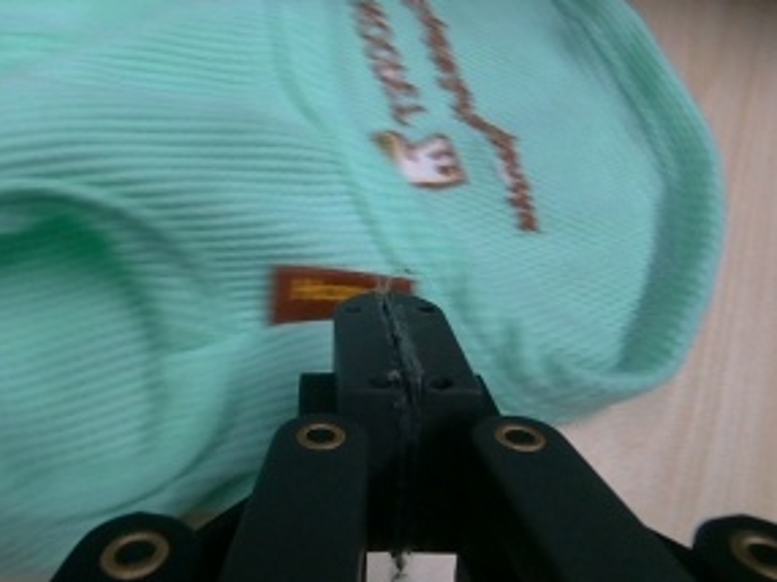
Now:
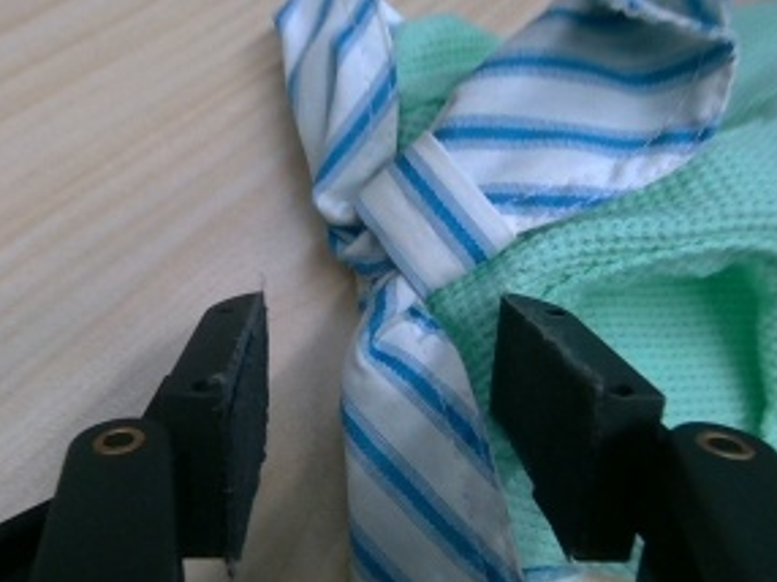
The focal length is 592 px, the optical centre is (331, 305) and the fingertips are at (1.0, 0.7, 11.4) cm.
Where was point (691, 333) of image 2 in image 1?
[79, 284]
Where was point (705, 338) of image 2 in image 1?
[95, 287]
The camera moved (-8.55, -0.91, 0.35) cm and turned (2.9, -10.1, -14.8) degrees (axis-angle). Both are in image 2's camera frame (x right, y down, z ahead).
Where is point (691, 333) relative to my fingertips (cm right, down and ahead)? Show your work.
Same point in image 1: (79, 284)
Lens distortion: small
Corrected for the turn = (79, 284) rotated by (-2.9, 10.1, 14.8) degrees = (203, 267)
Disparity in x = 203 - 691 = -488 px
Pixels from centre = 203 - 331 = -128 px
Depth = (focal length * move right - pixels from centre * move ahead) / disparity = (592 * (-8.55) - (-128) * 0.35) / (-488) = (-5061.6 - (-44.8)) / (-488) = -5016.8 / (-488) = 10.3 cm
Right of the camera = (x - centre x) * depth / focal length = (691 - 331) * 10.3 / 592 = 6.3 cm
Down from the camera = (y - centre y) * depth / focal length = (333 - 305) * 10.3 / 592 = 0.5 cm
Offset = (right, down, depth) - fingertips = (6.3, 0.5, 10.3) - (1.0, 0.7, 11.4) = (5.3, -0.2, -1.1) cm
Would closing now pinch that exact spot? no
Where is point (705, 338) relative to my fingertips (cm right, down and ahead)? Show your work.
Same point in image 1: (95, 287)
Lens distortion: small
Corrected for the turn = (95, 287) rotated by (-2.9, 10.1, 14.8) degrees = (216, 273)
Disparity in x = 216 - 705 = -489 px
Pixels from centre = 216 - 331 = -115 px
Depth = (focal length * move right - pixels from centre * move ahead) / disparity = (592 * (-8.55) - (-115) * 0.35) / (-489) = (-5061.6 - (-40.25)) / (-489) = -5021.35 / (-489) = 10.3 cm
Right of the camera = (x - centre x) * depth / focal length = (705 - 331) * 10.3 / 592 = 6.5 cm
Down from the camera = (y - centre y) * depth / focal length = (338 - 305) * 10.3 / 592 = 0.6 cm
Offset = (right, down, depth) - fingertips = (6.5, 0.6, 10.3) - (1.0, 0.7, 11.4) = (5.5, -0.1, -1.1) cm
Would closing now pinch that exact spot? no
